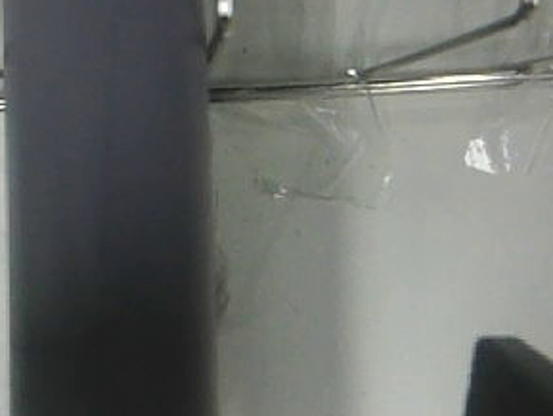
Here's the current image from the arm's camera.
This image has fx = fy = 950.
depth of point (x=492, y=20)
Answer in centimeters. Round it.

approx. 23cm

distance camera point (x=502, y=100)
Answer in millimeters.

approx. 236mm

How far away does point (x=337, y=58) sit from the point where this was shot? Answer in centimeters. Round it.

approx. 23cm

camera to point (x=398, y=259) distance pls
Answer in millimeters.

approx. 238mm

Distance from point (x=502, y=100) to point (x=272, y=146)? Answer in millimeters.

approx. 56mm

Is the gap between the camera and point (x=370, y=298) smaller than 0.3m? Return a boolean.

true

